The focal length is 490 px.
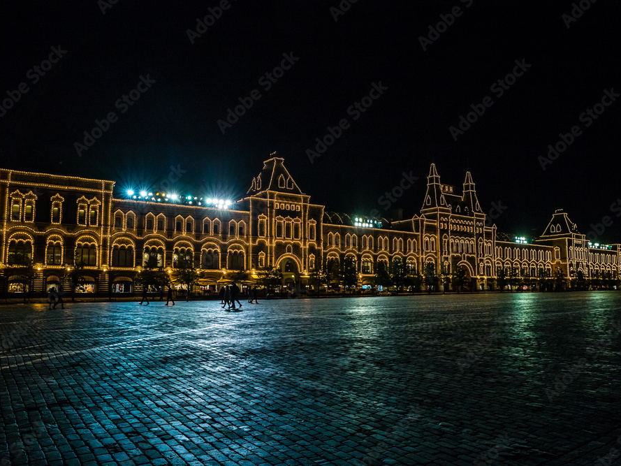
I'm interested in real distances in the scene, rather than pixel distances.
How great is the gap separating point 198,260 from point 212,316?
39.6 meters

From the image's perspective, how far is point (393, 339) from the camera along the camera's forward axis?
44.4 ft

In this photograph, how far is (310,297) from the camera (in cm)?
5433

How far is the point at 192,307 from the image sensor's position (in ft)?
105

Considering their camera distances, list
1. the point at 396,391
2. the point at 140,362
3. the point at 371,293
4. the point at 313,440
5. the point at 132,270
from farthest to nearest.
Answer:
the point at 371,293 > the point at 132,270 > the point at 140,362 > the point at 396,391 > the point at 313,440

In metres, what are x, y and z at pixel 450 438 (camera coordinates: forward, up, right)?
(5.38, -2.24, 1.53)

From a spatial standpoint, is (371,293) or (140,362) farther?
(371,293)

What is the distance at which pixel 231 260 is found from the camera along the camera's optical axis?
2532 inches

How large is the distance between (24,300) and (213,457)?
1514 inches

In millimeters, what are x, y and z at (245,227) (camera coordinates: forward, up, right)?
(65737, 746, -8762)

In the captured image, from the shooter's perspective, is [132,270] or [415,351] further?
[132,270]

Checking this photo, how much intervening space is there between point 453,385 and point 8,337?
41.4 feet

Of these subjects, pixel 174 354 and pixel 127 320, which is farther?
pixel 127 320

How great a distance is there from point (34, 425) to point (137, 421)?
3.90 ft

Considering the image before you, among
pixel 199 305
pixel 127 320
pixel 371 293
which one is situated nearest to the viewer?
pixel 127 320

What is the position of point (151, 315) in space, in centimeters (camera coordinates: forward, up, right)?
(2338, -397, -767)

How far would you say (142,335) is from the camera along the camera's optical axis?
14688 millimetres

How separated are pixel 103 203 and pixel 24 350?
4748 cm

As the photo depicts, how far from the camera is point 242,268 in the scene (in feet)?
211

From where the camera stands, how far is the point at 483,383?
7.97 metres

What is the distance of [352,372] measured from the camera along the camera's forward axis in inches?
348

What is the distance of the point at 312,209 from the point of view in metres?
72.5

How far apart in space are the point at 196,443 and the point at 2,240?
176 ft
